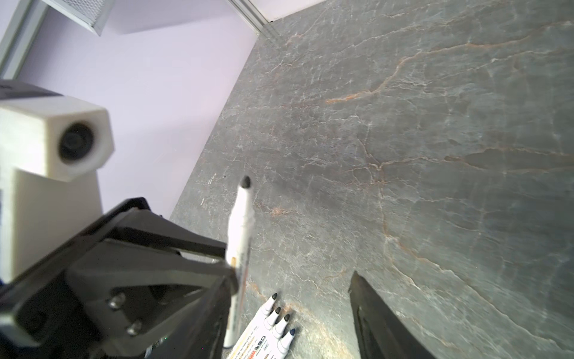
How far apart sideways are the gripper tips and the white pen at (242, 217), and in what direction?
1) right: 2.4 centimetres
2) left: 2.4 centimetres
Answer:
2
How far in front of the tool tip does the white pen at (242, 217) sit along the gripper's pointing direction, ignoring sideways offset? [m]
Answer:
0.021 metres
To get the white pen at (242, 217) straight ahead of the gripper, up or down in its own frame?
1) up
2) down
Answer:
1
